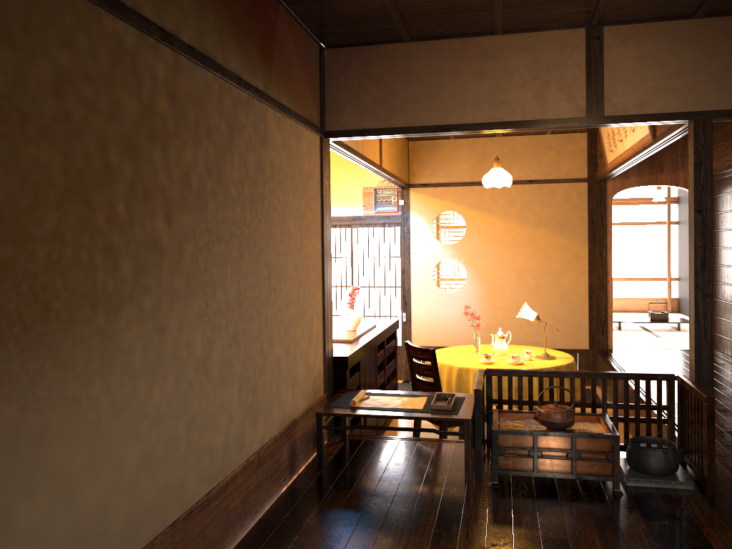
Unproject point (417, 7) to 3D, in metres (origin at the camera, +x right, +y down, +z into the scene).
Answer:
(0.28, -1.38, 3.52)

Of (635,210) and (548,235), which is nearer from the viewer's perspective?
(548,235)

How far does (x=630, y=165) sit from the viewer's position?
5946mm

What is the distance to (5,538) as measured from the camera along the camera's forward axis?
1.50 meters

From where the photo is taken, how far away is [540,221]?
25.2ft

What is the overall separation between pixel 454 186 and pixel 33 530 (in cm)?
678

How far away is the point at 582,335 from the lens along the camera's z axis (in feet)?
25.0

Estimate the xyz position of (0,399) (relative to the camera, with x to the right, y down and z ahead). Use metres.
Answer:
(-0.86, 0.34, 1.48)

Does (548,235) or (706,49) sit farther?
(548,235)

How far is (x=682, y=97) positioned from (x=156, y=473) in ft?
11.4

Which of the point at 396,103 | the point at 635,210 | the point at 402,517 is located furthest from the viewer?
the point at 635,210

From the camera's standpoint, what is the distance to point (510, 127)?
3957 millimetres

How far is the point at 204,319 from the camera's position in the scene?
2.51m

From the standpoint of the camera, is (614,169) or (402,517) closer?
(402,517)

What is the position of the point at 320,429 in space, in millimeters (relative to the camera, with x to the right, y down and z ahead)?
(-259, 993, 3619)

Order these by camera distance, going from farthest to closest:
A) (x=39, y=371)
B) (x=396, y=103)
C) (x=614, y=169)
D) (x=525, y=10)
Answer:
1. (x=614, y=169)
2. (x=396, y=103)
3. (x=525, y=10)
4. (x=39, y=371)

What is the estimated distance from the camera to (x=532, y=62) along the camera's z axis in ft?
12.9

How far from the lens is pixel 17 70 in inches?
60.9

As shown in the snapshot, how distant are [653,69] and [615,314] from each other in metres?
8.11

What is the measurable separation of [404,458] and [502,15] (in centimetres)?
267

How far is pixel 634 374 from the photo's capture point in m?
3.79

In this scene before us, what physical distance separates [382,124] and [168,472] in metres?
2.63

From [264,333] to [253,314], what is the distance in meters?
0.18
